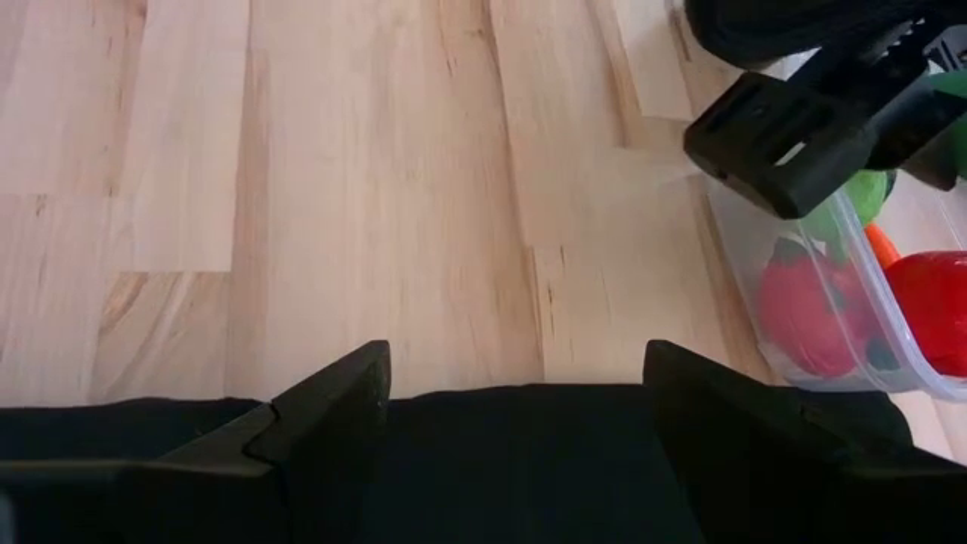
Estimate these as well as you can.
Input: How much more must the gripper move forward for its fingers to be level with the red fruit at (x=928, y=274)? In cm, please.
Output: 10.7
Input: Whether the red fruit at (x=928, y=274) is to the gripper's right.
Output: yes
